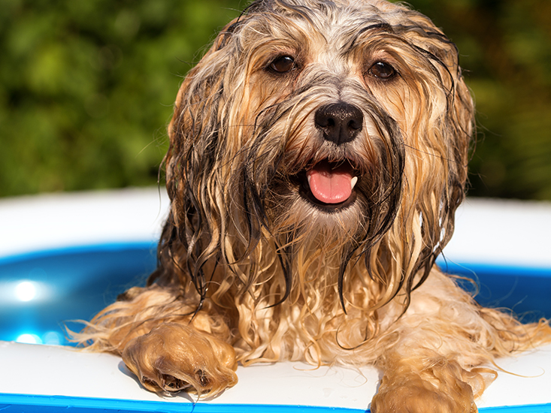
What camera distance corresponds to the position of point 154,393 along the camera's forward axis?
2397 mm

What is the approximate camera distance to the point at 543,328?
10.00 feet

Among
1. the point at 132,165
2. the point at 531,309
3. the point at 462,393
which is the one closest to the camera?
the point at 462,393

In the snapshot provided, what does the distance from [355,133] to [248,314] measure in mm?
760

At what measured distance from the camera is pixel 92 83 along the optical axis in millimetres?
7158

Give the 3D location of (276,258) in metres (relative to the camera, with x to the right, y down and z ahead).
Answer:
(0.00, 0.16, 2.60)

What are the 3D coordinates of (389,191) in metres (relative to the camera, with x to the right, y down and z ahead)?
(0.32, -0.04, 2.39)

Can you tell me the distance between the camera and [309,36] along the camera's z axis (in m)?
2.43

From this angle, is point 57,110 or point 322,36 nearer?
point 322,36

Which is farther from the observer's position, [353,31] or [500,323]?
[500,323]

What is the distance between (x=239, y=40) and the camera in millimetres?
2507

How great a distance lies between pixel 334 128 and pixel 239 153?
1.07 ft

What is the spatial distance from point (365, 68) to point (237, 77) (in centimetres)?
38

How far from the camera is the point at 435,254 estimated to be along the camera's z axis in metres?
2.65

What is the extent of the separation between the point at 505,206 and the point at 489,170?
276 cm

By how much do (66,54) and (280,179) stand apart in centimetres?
509

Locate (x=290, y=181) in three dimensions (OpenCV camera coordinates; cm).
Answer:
(4, -7, 239)

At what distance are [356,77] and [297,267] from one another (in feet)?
2.01

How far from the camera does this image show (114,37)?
7092 millimetres

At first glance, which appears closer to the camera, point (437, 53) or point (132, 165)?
point (437, 53)

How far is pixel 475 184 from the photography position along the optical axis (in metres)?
8.23

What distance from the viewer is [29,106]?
7197 millimetres

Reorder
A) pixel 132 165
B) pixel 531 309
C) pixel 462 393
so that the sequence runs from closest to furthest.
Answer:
pixel 462 393 < pixel 531 309 < pixel 132 165
